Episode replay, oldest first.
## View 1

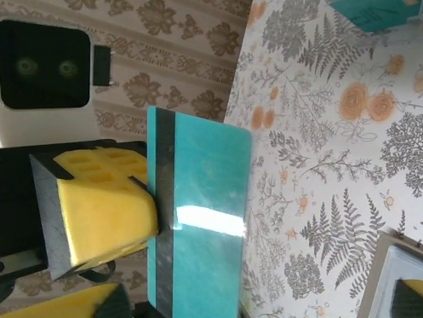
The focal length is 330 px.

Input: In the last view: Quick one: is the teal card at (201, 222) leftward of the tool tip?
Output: Yes.
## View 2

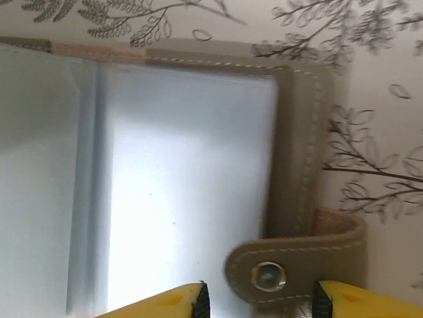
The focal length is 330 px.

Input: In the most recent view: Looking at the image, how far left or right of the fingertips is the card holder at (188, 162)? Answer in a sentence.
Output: The horizontal offset in the image from the tool tip to the card holder at (188, 162) is 22 mm left.
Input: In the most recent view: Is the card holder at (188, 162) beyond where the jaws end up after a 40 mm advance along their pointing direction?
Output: No.
